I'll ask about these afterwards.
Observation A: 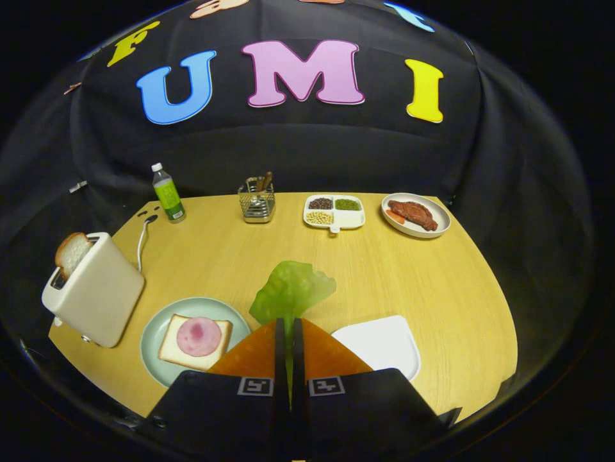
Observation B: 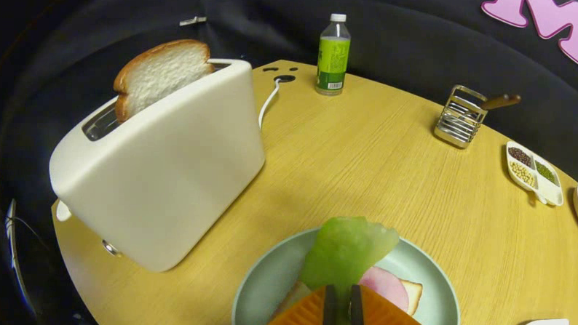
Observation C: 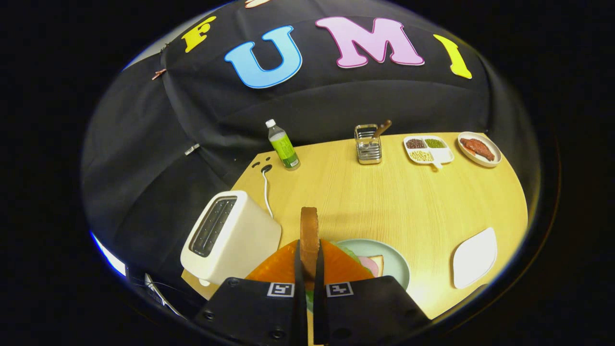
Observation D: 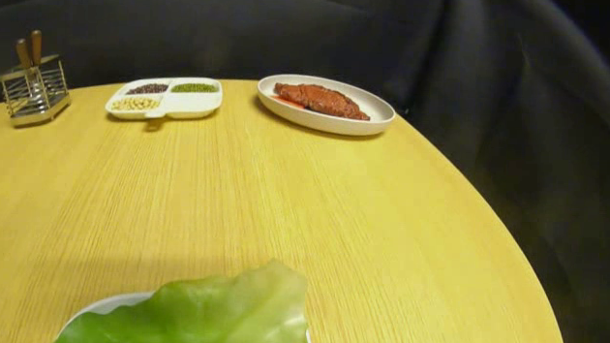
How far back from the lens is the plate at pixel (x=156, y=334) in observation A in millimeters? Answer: Roughly 247 mm from the viewpoint.
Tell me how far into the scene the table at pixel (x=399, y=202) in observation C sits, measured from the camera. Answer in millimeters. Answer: 338 mm, roughly.
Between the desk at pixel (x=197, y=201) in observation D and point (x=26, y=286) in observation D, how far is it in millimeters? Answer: Close to 155 mm.
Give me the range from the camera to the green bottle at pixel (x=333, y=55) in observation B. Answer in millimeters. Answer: Roughly 449 mm from the viewpoint.
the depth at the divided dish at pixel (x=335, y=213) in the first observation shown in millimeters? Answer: Somewhere near 544 mm.
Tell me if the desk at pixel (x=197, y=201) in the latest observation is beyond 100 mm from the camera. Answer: Yep
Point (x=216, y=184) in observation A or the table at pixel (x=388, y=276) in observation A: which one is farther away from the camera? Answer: point (x=216, y=184) in observation A
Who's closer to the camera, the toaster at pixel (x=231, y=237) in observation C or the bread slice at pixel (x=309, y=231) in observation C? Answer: The bread slice, by the look of it.
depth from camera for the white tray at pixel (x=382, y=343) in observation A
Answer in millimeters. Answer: Depth: 254 mm.
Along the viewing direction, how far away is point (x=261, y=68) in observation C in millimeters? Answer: 474 mm.
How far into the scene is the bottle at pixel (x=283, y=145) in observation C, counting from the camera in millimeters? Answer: Approximately 530 mm.
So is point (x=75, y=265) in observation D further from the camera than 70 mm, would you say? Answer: Yep
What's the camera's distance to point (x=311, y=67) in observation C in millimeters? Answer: Looks like 462 mm.
